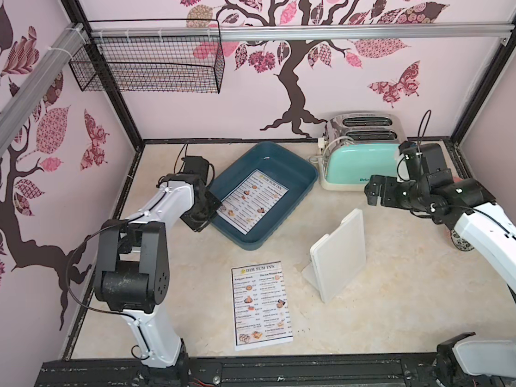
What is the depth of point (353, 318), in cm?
84.8
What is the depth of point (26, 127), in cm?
73.6
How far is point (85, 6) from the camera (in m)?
0.89
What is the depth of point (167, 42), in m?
0.94
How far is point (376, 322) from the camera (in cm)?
83.9
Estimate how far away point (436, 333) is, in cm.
82.3
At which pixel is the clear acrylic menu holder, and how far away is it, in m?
(337, 258), 0.755 m
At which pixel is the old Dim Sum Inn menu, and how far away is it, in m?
(260, 301), 0.871 m
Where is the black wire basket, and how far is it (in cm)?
(146, 58), 96.7 cm
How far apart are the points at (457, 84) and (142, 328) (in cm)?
114.7
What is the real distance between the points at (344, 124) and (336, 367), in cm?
65.7
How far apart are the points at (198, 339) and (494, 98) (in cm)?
113.1
